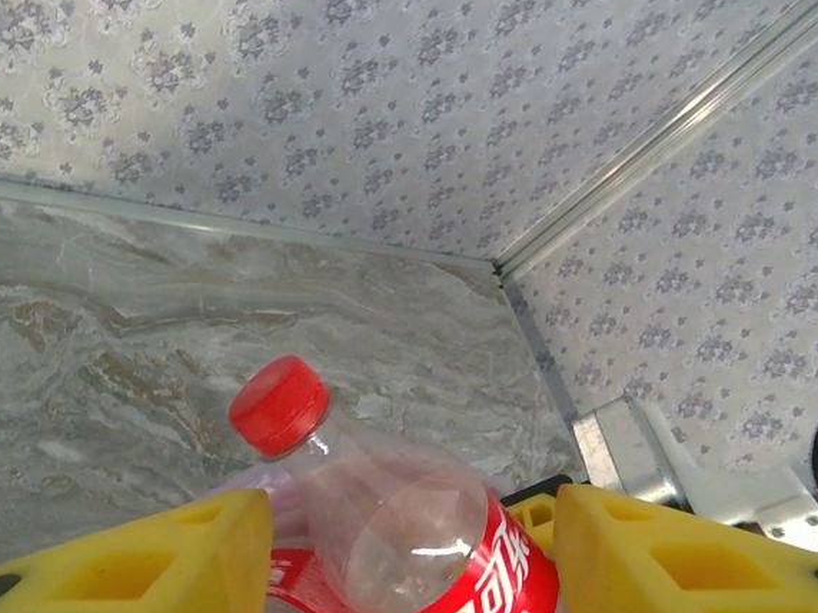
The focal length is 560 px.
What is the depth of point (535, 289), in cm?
101.7
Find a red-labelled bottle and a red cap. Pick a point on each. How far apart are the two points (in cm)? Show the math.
Red-labelled bottle: at (419, 549), depth ≈ 17.8 cm
Red cap: at (279, 406), depth ≈ 17.0 cm
Difference across the image ≈ 6.4 cm
Depth difference = 17.8 - 17.0 = 0.8 cm
Total distance = sqrt(difference across the image^2 + depth difference^2) = sqrt(6.4^2 + 0.8^2) = 6.4 cm
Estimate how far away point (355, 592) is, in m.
0.183
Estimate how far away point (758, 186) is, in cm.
75.0
